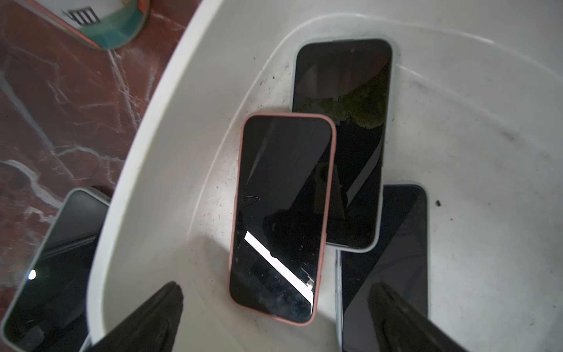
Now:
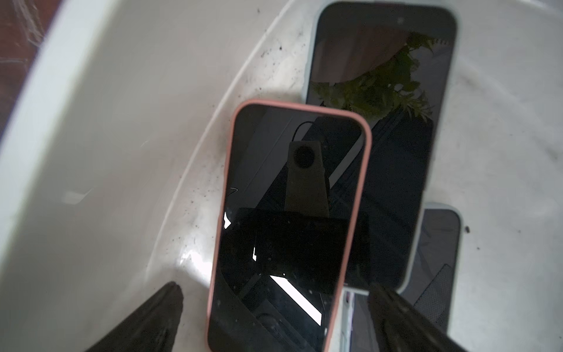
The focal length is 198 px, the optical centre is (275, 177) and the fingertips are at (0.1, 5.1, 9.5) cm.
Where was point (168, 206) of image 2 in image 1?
[201, 189]
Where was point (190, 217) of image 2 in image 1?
[216, 198]
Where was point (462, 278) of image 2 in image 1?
[439, 246]
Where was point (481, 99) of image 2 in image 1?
[433, 97]
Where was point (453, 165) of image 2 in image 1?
[418, 150]
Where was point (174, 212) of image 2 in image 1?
[205, 193]
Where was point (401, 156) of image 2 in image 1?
[362, 143]
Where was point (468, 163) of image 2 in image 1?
[431, 148]
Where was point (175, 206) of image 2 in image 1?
[205, 188]
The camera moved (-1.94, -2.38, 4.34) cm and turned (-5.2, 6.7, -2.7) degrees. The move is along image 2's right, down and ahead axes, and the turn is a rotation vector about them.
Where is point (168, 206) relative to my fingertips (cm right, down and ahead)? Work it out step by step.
Match in image 1: (201, 189)
Lens distortion: small
With the camera's turn undone = (201, 189) rotated by (5.2, -6.7, 2.7) degrees = (173, 167)
Shift in y = 167 - 206 = -39 px
Pixels from centre = 167 - 177 = -10 px
Depth = (focal length * move down - pixels from centre * move ahead) / shift = (198 * (-2.38) - (-10) * 4.34) / (-39) = (-471.24 - (-43.4)) / (-39) = -427.84 / (-39) = 11.0 cm
Right of the camera = (x - centre x) * depth / focal length = (168 - 275) * 11.0 / 198 = -5.9 cm
Down from the camera = (y - centre y) * depth / focal length = (206 - 177) * 11.0 / 198 = 1.6 cm
From the fingertips = (right, down, depth) - fingertips = (-5.9, 1.6, 11.0) - (0.1, 5.1, 9.5) = (-6.0, -3.5, 1.5) cm
If I closed now, would that point be between the fingertips? no
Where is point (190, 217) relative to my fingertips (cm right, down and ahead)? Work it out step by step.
Match in image 1: (216, 198)
Lens distortion: small
With the camera's turn undone = (216, 198) rotated by (5.2, -6.7, 2.7) degrees = (190, 177)
Shift in y = 177 - 217 = -40 px
Pixels from centre = 177 - 177 = 0 px
Depth = (focal length * move down - pixels from centre * move ahead) / shift = (198 * (-2.38) - 0 * 4.34) / (-40) = (-471.24 - 0) / (-40) = -471.24 / (-40) = 11.8 cm
Right of the camera ~ -5.1 cm
Down from the camera ~ 2.2 cm
From the fingertips = (right, down, depth) - fingertips = (-5.1, 2.2, 11.8) - (0.1, 5.1, 9.5) = (-5.2, -2.9, 2.3) cm
If I closed now, would that point be between the fingertips? no
